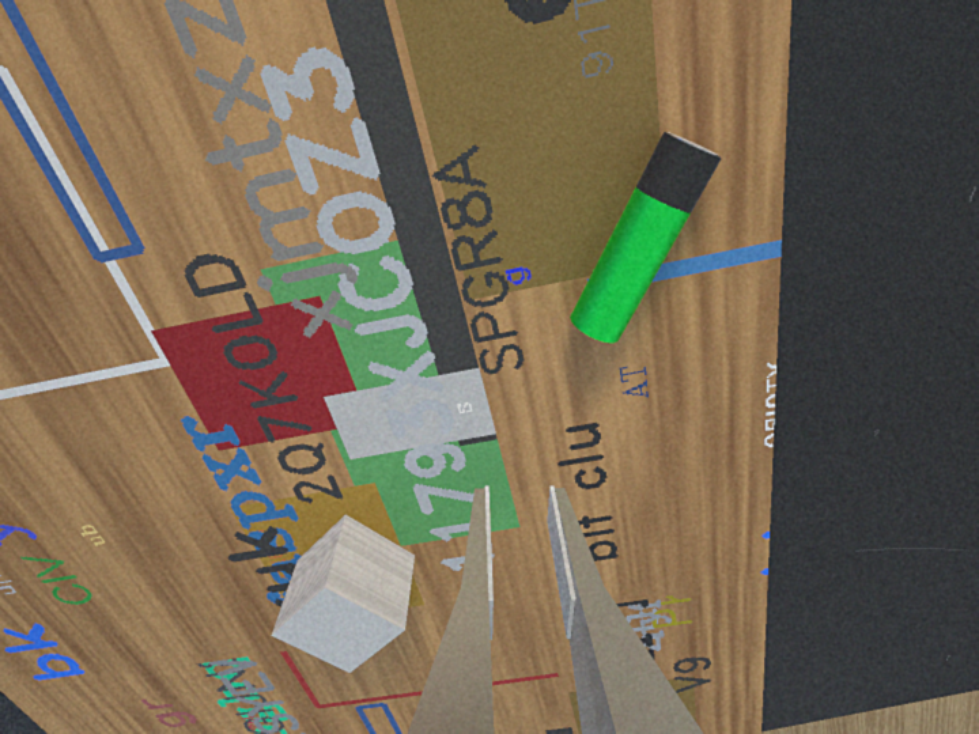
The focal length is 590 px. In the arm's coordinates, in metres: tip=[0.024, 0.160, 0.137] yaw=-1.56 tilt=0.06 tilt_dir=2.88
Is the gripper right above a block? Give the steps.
Block: at (347, 596)
Going straight down, the gripper lands at: (509, 375)
Offset right in the picture ≈ -0.048 m
Offset up in the picture ≈ -0.060 m
Picture right, in the arm's axes = (cos(yaw), sin(yaw)) = (cos(-1.56), sin(-1.56)) = (0.011, -1.000)
Picture up, in the arm's axes = (-sin(yaw), cos(yaw)) = (1.000, 0.011)
Move = offset right × picture right + offset up × picture up = -0.048 × (0.011, -1.000) + (-0.060) × (1.000, 0.011) = (-0.061, 0.047) m
Target = tip + move = (0.024, 0.160) + (-0.061, 0.047) = (-0.037, 0.207) m
Length of the move = √((-0.061)² + 0.047²) = 0.077 m
Lined up (within 0.02 m)? 0.077 ≥ 0.02, so no
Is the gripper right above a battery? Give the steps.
Battery: at (643, 235)
Going straight down, the gripper lands at: (509, 375)
Offset right in the picture ≈ 0.030 m
Offset up in the picture ≈ 0.047 m
Picture right, in the arm's axes = (cos(yaw), sin(yaw)) = (cos(-1.56), sin(-1.56)) = (0.011, -1.000)
Picture up, in the arm's axes = (-sin(yaw), cos(yaw)) = (1.000, 0.011)
Move = offset right × picture right + offset up × picture up = 0.030 × (0.011, -1.000) + 0.047 × (1.000, 0.011) = (0.047, -0.029) m
Target = tip + move = (0.024, 0.160) + (0.047, -0.029) = (0.071, 0.131) m
Length of the move = √(0.047² + (-0.029)²) = 0.055 m
Lined up (within 0.02 m)? 0.055 ≥ 0.02, so no
